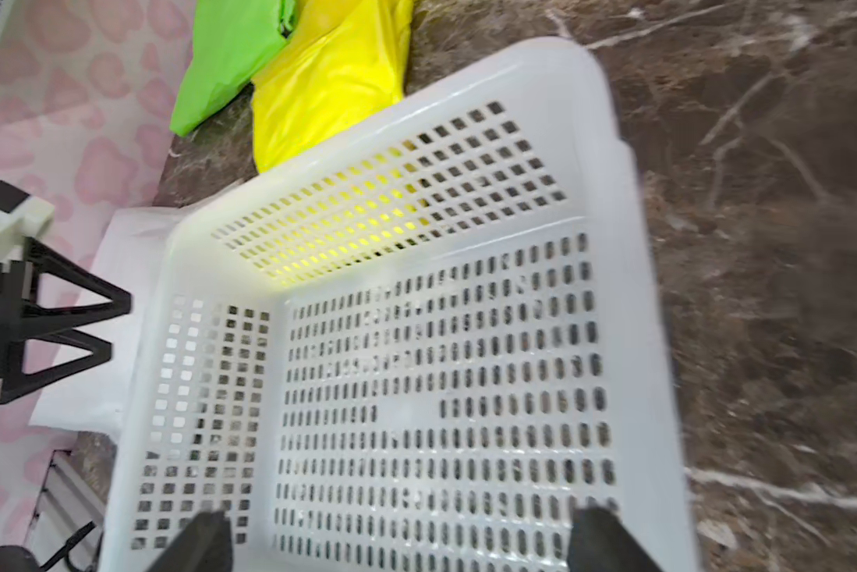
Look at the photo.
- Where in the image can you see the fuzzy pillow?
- fuzzy pillow not found
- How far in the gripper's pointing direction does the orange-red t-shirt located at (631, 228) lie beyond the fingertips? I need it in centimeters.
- no orange-red t-shirt in this image
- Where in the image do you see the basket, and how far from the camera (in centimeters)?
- (403, 528), 32.2 cm
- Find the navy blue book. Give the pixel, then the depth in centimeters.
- can't see any navy blue book
